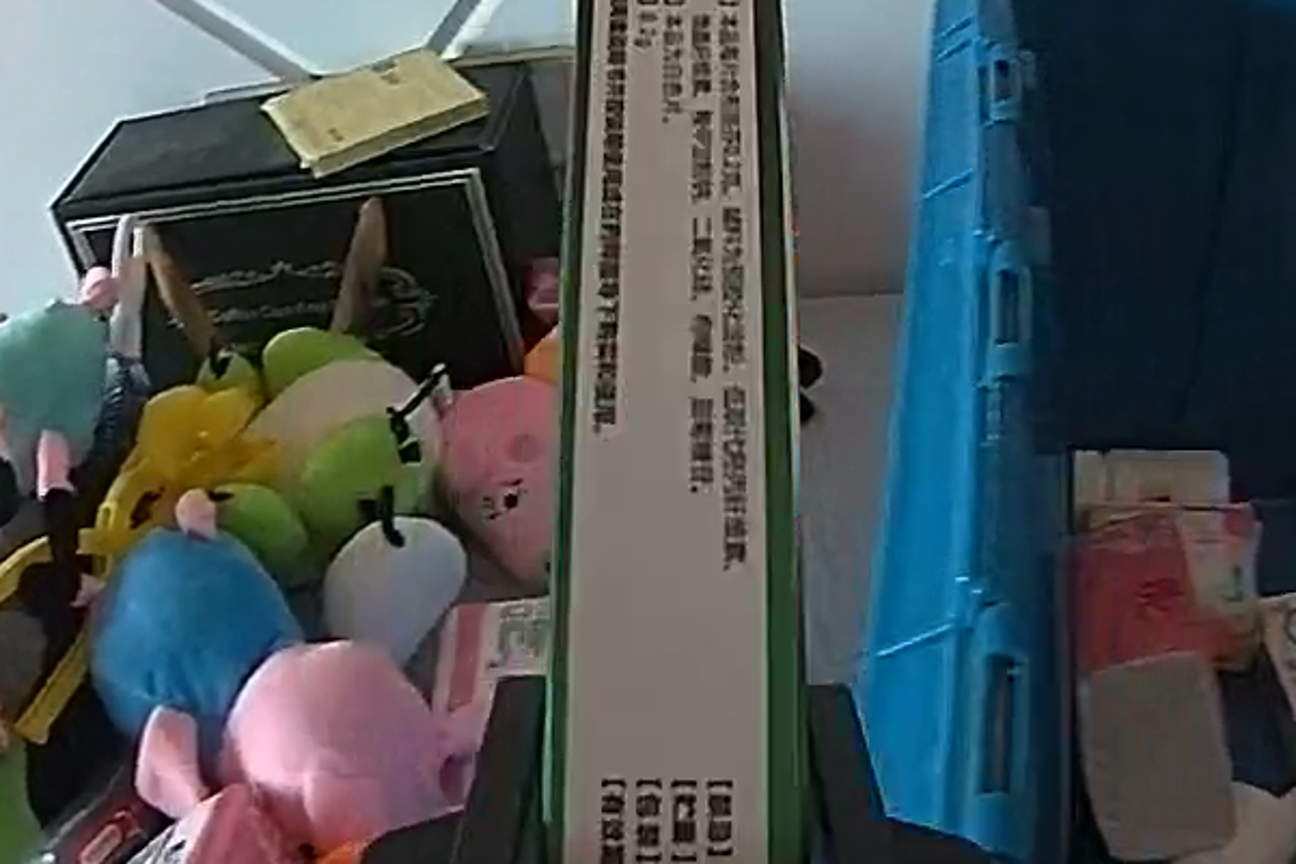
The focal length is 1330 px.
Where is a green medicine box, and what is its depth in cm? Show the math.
Position in the image: (671, 649)
Endpoints: (550, 691), (803, 691)
Size in pixels = 803 − 550 = 253 px
True size ≈ 2.0 cm
Depth = focal length × true size ÷ size in pixels = 1330 × 2.0 ÷ 253 = 10.5 cm
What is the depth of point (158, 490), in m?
0.611
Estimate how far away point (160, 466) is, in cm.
60.6
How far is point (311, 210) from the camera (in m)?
0.714
